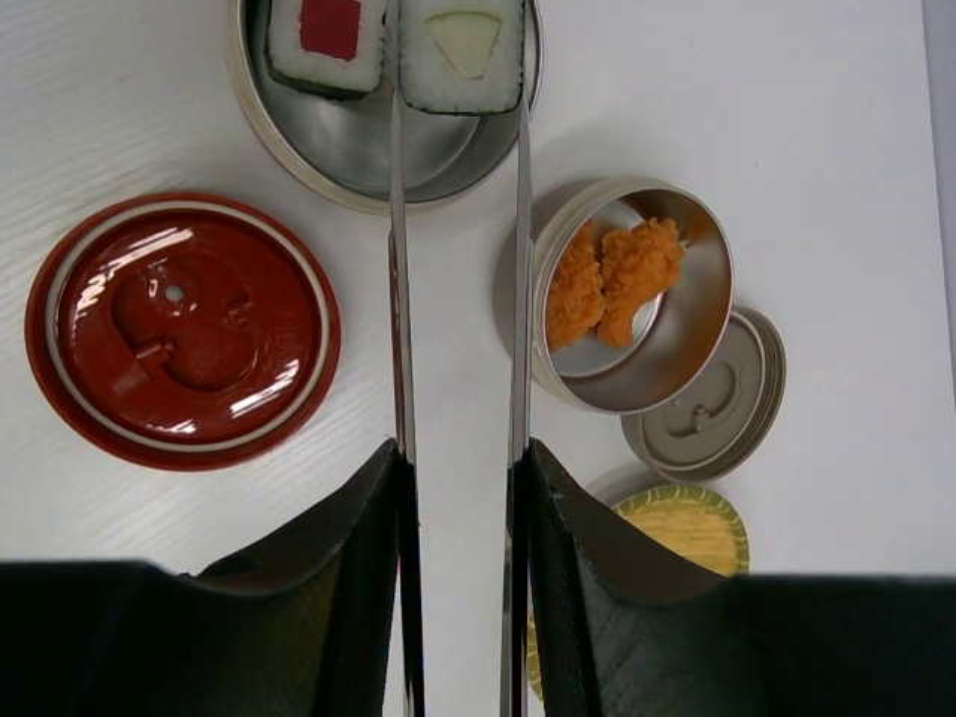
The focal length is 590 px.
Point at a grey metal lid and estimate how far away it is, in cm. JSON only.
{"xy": [708, 429], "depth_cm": 38.0}
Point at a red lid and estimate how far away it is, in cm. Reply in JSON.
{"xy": [184, 335], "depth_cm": 24.7}
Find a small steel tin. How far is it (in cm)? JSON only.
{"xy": [330, 142], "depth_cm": 24.9}
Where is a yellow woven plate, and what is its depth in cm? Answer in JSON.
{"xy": [689, 519], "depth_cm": 38.7}
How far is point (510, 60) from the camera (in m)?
0.190
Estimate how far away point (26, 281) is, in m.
0.224
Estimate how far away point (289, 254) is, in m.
0.250
